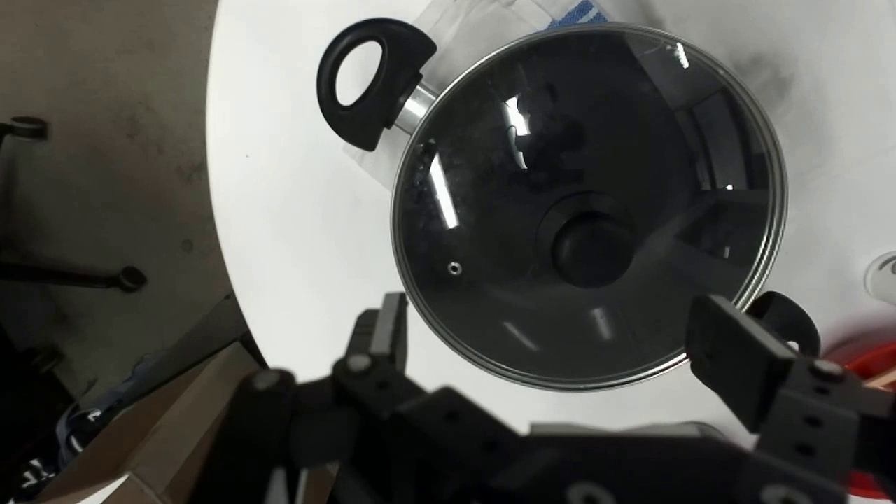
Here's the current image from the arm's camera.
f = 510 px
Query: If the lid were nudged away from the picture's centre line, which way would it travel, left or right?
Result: Right.
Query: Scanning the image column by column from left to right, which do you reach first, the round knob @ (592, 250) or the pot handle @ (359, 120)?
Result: The pot handle.
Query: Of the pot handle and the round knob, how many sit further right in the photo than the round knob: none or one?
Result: None.
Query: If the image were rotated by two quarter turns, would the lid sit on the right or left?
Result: Left.
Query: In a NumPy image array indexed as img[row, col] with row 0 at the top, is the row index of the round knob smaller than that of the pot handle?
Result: No.
